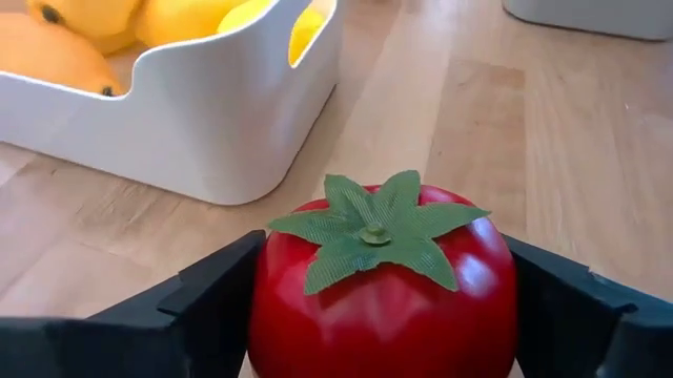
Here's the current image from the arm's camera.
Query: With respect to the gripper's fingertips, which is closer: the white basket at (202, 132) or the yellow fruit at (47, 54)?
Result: the white basket
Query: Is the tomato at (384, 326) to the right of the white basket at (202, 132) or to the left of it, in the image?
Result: right
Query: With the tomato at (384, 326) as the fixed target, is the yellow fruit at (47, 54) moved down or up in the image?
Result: down
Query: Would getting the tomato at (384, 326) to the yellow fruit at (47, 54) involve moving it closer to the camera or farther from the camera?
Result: farther
